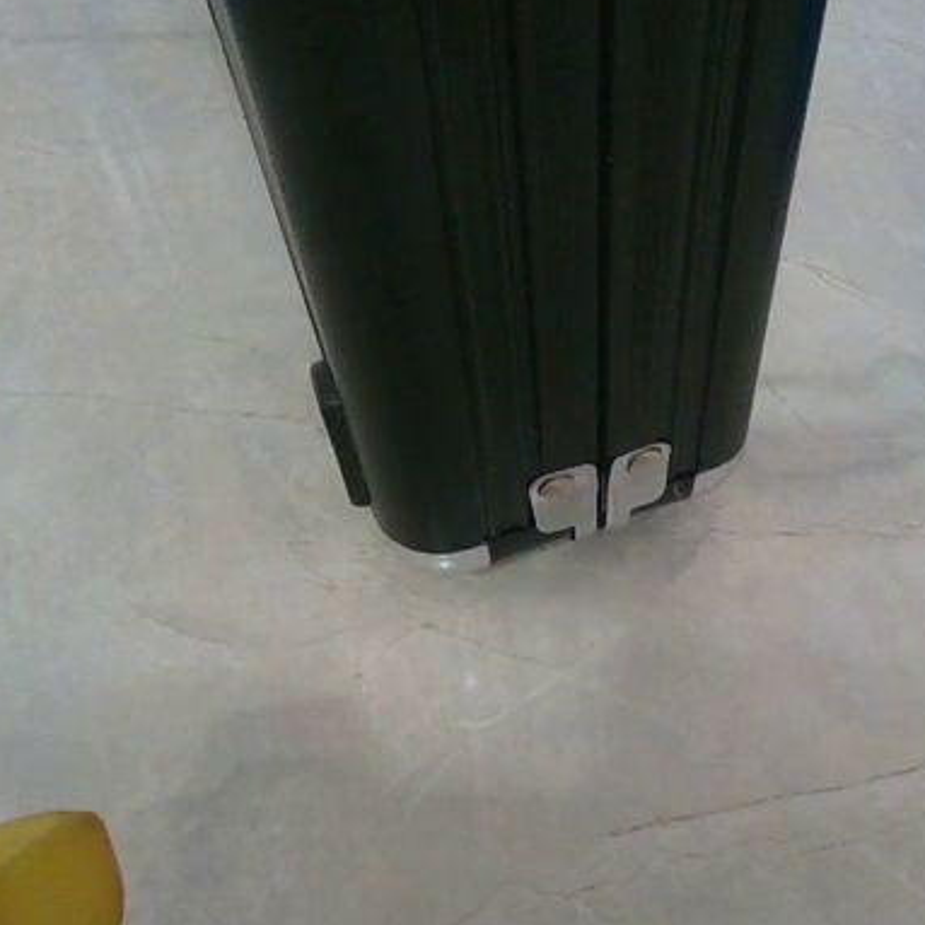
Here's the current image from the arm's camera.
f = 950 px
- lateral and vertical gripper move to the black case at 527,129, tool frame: Left by 0.6 centimeters and up by 6.4 centimeters.
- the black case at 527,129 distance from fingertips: 7.4 centimeters.
